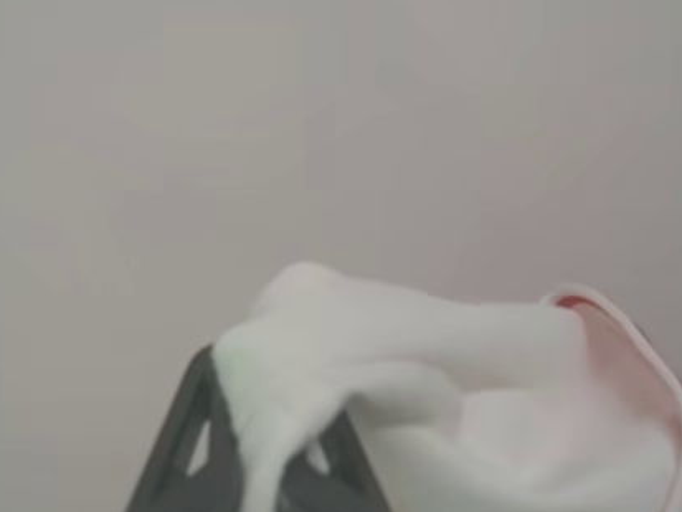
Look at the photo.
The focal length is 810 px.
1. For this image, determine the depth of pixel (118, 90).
Pixel (118, 90) appears at a camera distance of 10.9 inches.
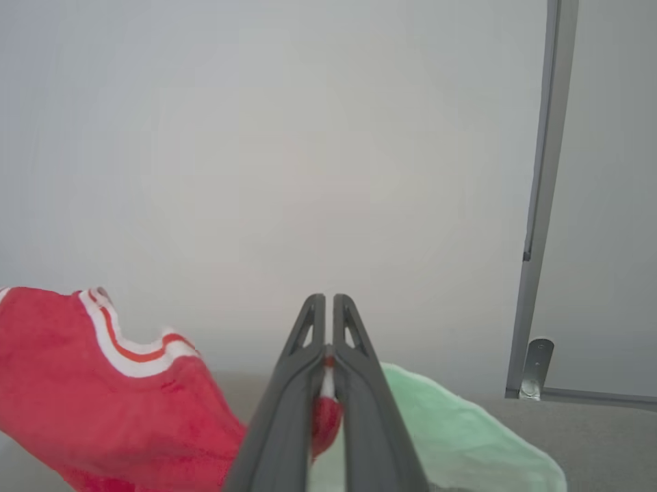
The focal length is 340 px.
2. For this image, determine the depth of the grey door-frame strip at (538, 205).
The grey door-frame strip at (538, 205) appears at a camera distance of 18.1 inches.
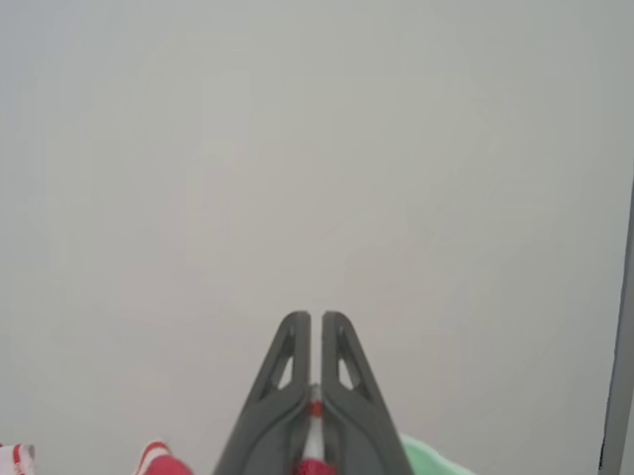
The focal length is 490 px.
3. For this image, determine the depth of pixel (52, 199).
Pixel (52, 199) appears at a camera distance of 17.7 inches.
